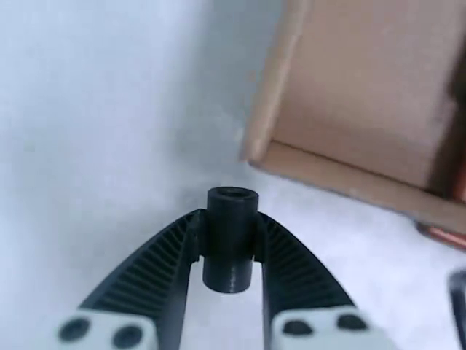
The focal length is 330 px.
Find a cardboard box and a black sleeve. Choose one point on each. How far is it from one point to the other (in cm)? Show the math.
Cardboard box: pixel (349, 110), depth ~ 12.4 cm
Black sleeve: pixel (229, 240), depth ~ 12.0 cm
Gap in the image plane ~ 6.6 cm
Depth gap = 12.4 - 12.0 = 0.4 cm
Straight-line distance = sqrt(gap in the image plane**2 + depth gap**2) = sqrt(6.6**2 + 0.4**2) = 6.6 cm
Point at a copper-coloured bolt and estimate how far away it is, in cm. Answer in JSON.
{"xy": [443, 236], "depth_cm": 12.4}
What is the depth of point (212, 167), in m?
0.137
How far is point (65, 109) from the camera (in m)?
0.139
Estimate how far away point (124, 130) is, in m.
0.138
